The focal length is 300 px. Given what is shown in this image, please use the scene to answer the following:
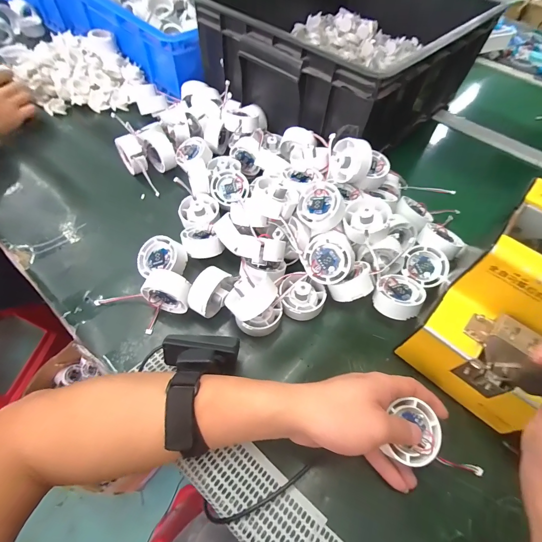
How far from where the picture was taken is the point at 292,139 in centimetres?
46.4

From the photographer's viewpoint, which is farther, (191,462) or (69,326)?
(69,326)

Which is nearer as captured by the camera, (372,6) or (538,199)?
(538,199)

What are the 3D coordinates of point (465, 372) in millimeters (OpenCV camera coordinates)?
(178, 93, 277)

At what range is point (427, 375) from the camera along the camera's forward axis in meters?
0.323

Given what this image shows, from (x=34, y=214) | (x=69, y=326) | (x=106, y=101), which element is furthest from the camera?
(x=106, y=101)

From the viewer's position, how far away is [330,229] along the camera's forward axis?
0.368 m

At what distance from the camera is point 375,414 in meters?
0.227

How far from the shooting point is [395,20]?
672 millimetres

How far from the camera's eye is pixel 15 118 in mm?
514

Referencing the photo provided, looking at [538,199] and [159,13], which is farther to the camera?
[159,13]

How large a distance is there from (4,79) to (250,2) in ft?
1.525

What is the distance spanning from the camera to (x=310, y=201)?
1.219ft

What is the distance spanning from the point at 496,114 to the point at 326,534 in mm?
1476

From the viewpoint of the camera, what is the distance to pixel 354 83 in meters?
0.382

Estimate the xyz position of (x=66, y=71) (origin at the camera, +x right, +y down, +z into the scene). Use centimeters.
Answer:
(-40.1, -39.1, 59.3)

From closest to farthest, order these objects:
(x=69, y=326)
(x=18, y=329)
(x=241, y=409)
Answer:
(x=241, y=409), (x=69, y=326), (x=18, y=329)

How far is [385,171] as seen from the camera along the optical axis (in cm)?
40.9

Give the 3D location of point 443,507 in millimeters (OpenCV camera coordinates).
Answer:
(152, 208, 266)

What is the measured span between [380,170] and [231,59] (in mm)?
320

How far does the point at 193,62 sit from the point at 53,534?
117.0cm

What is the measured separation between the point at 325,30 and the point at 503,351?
693mm

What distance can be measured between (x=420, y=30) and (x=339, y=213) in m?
0.613
